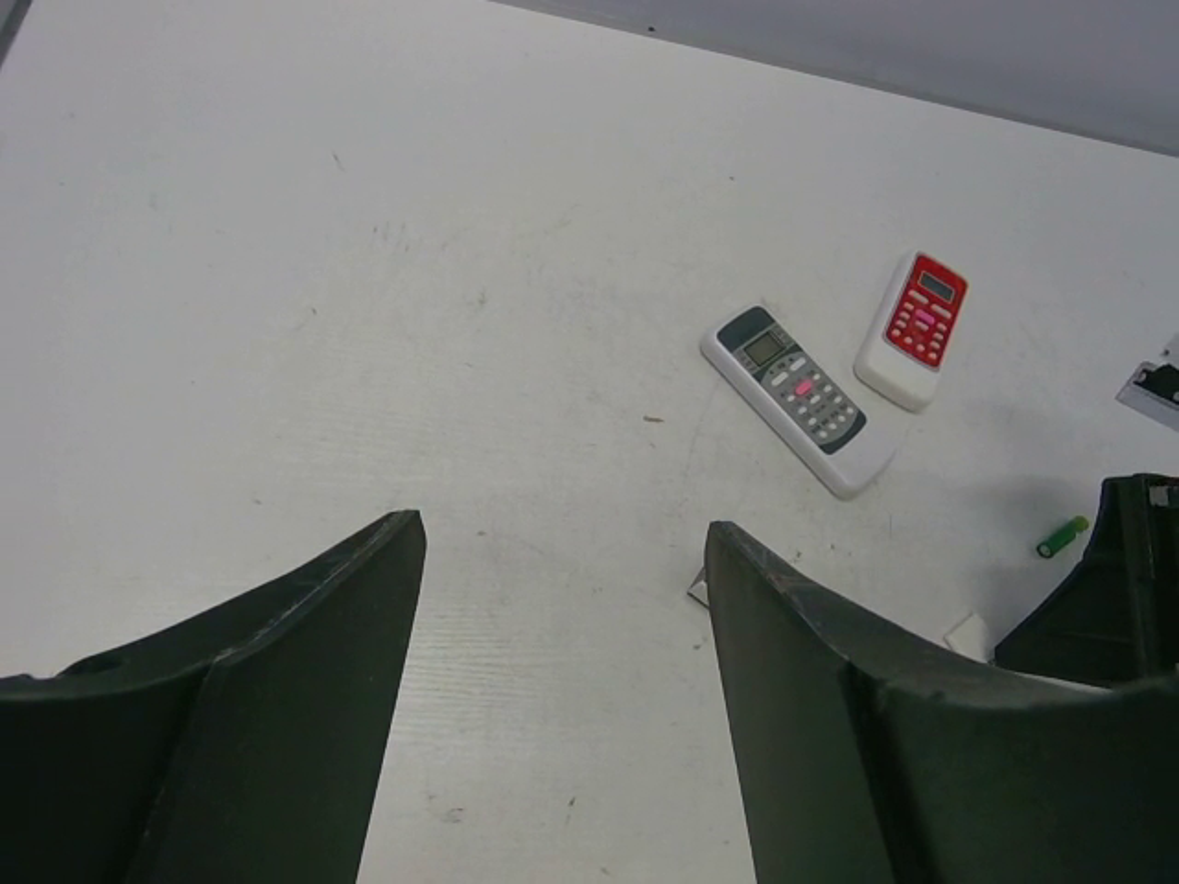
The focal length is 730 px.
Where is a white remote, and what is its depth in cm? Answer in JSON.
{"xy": [824, 428], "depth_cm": 43.2}
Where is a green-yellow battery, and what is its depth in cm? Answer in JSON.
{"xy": [1074, 525], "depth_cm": 45.9}
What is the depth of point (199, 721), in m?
0.068
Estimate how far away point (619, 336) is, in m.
0.444
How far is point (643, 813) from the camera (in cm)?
33.2
